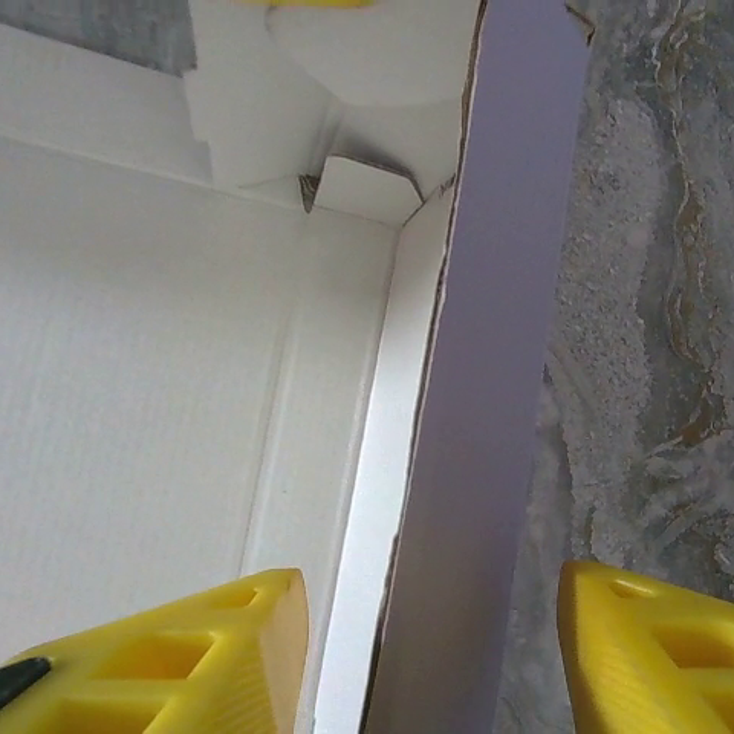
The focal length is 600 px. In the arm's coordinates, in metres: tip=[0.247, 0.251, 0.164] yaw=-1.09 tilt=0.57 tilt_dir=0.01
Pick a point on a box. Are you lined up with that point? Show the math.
Box: at (243, 291)
Going straight down, the gripper lands at: (433, 593)
Offset right in the picture ≈ -0.032 m
Offset up in the picture ≈ 0.075 m
Picture right, in the arm's axes = (cos(yaw), sin(yaw)) = (cos(-1.09), sin(-1.09)) = (0.462, -0.887)
Picture up, in the arm's axes = (-sin(yaw), cos(yaw)) = (0.887, 0.462)
Move = offset right × picture right + offset up × picture up = -0.032 × (0.462, -0.887) + 0.075 × (0.887, 0.462) = (0.052, 0.063) m
Target = tip + move = (0.247, 0.251) + (0.052, 0.063) = (0.299, 0.314) m
Distance to move = √(0.052² + 0.063²) = 0.082 m
Lined up (within 0.02 m)? 0.082 ≥ 0.02, so no
